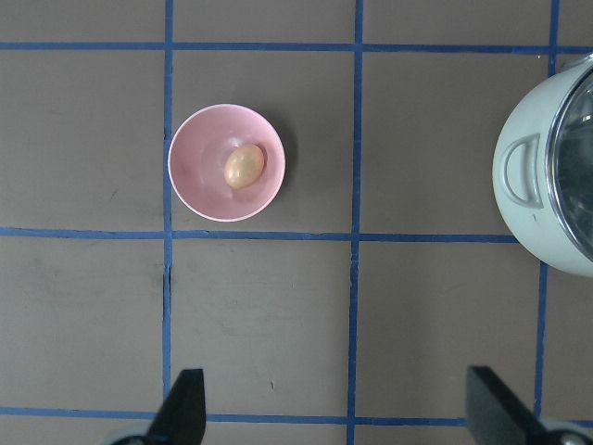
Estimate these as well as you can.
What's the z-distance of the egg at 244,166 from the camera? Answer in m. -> Maybe 0.511 m.
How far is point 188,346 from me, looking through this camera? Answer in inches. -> The depth is 21.7 in.
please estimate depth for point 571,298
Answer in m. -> It's roughly 0.541 m from the lens.
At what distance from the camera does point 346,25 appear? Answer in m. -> Roughly 0.535 m from the viewpoint.
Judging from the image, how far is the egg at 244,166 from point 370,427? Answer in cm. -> Somewhere around 36.9 cm.
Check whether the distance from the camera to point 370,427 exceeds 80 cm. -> Nope.
